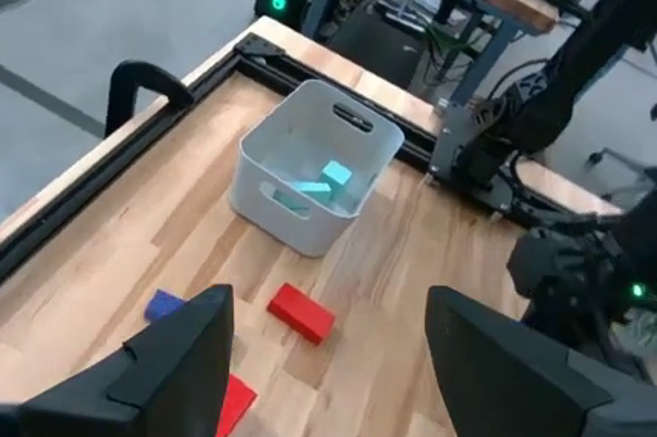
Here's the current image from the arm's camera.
> Which direction and how far sideways to align the fingertips with the red block seen at column 292, row 306? In millimetres, please.
Around 12 millimetres left.
> Suppose you drive the end effector forward by 200 millimetres. Would you still come up short of the red block seen at column 292, row 306?
Yes
